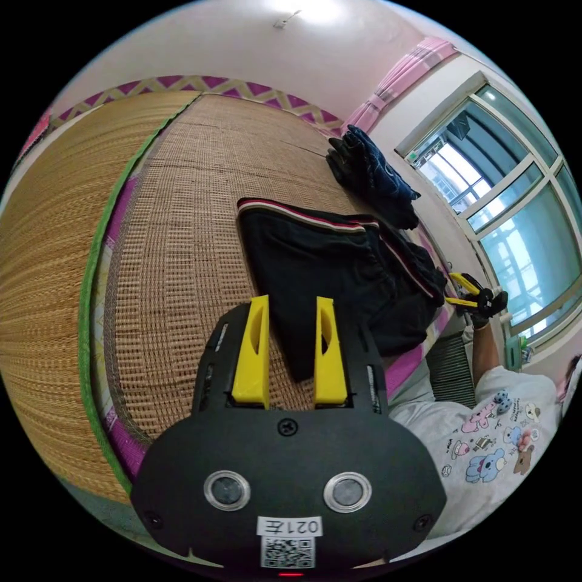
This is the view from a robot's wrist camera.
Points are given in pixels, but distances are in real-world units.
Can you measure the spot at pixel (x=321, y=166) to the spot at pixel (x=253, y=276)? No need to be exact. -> 60 centimetres
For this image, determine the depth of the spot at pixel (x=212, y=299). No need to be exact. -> 20 centimetres
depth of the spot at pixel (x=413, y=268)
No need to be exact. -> 41 centimetres
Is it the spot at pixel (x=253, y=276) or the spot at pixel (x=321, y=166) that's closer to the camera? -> The spot at pixel (x=253, y=276)
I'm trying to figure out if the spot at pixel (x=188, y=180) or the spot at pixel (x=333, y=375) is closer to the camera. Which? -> The spot at pixel (x=333, y=375)
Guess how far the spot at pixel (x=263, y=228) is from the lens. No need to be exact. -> 25 centimetres
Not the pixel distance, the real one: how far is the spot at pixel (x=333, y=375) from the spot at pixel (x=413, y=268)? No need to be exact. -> 48 centimetres
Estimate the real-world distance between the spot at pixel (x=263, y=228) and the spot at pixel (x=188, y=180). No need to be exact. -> 20 centimetres
